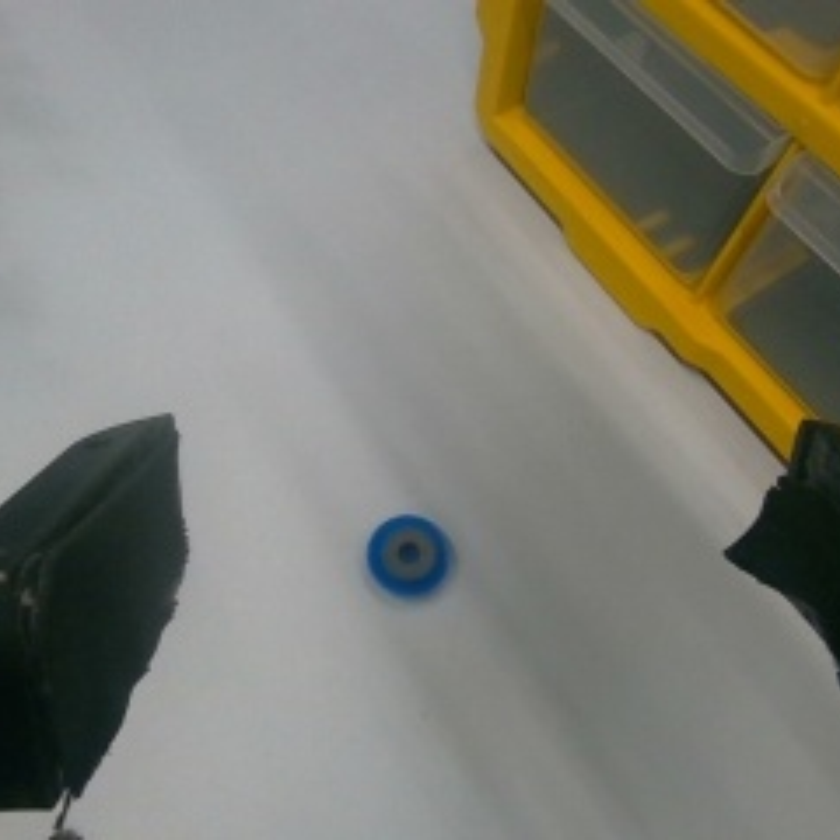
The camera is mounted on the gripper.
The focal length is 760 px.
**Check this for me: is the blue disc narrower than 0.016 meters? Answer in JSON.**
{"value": false}

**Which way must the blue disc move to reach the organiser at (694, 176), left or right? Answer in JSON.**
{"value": "right"}

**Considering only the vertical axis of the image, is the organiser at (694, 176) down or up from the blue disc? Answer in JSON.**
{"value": "up"}

